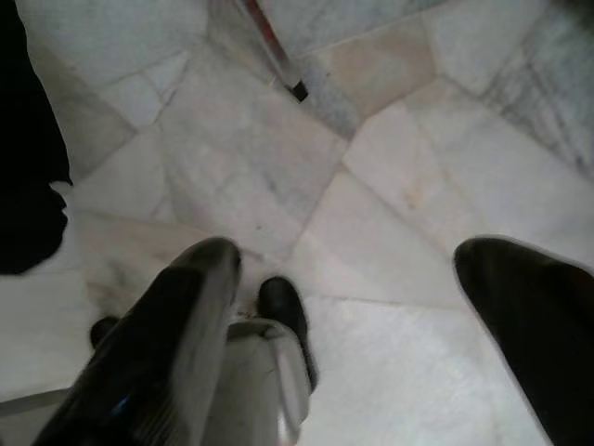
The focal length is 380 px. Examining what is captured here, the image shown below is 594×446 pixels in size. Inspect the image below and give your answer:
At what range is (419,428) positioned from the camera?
2.075ft

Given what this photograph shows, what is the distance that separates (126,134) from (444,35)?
22.50 inches

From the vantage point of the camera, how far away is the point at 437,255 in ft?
2.08

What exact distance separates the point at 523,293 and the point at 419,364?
0.62 m

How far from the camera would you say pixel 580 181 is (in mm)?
642

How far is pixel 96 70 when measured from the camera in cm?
65.4

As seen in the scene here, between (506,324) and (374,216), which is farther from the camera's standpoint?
(374,216)

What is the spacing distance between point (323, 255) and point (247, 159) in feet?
0.68

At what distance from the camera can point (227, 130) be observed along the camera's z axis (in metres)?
0.64

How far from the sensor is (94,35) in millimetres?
657

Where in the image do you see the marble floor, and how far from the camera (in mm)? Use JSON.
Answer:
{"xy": [391, 185], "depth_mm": 638}

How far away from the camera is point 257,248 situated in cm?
63.7

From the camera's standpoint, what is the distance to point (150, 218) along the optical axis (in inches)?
25.03

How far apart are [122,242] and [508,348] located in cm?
64.9

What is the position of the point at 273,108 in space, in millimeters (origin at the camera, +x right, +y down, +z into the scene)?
(-42, -189, 642)

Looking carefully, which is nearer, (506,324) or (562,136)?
(506,324)

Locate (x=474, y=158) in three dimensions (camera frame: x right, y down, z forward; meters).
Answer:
(0.303, -0.103, 0.642)
